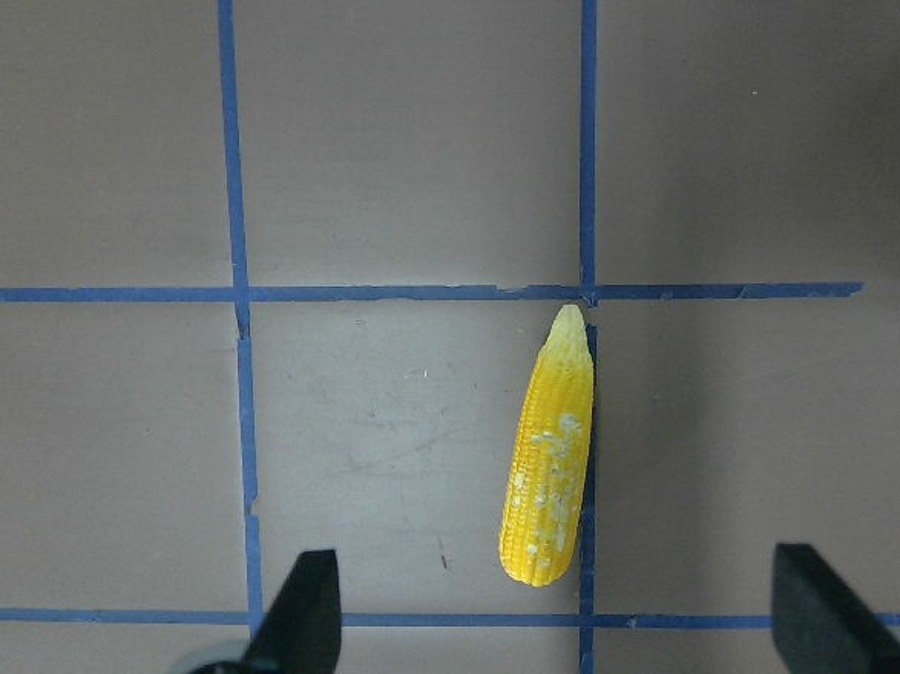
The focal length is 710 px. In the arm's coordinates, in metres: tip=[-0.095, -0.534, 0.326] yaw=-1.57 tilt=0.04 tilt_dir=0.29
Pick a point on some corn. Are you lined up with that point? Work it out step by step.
Corn: at (546, 481)
Spot straight below the gripper: (523, 357)
Gap right in the picture ≈ 0.012 m
Gap up in the picture ≈ -0.074 m
Picture right, in the arm's axes = (cos(yaw), sin(yaw)) = (cos(-1.57), sin(-1.57)) = (0.001, -1.000)
Picture up, in the arm's axes = (-sin(yaw), cos(yaw)) = (1.000, 0.001)
Move = gap right · picture right + gap up · picture up = 0.012 · (0.001, -1.000) + (-0.074) · (1.000, 0.001) = (-0.074, -0.012) m
Target = tip + move = (-0.095, -0.534) + (-0.074, -0.012) = (-0.169, -0.546) m
Length of the move = √((-0.074)² + (-0.012)²) = 0.075 m
Lined up (within 0.02 m)? 0.075 ≥ 0.02, so no
